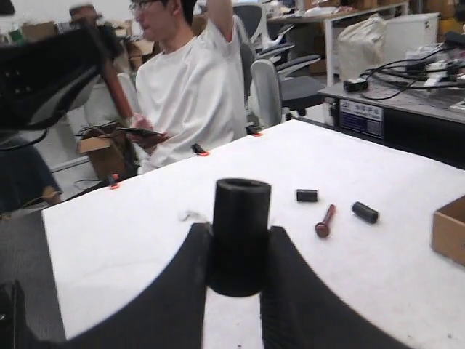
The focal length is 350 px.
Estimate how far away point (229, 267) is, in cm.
10.9
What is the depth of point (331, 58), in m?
3.231
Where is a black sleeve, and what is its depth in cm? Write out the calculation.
Location: (241, 219)
Endpoints: (213, 235), (268, 240)
Size in pixels = √((268 − 213)² + (240 − 235)²) = 55 px
Real size ≈ 1.7 cm
Distance = focal length × real size ÷ size in pixels = 350 × 1.7 ÷ 55 = 10.8 cm
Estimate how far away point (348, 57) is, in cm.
306.3
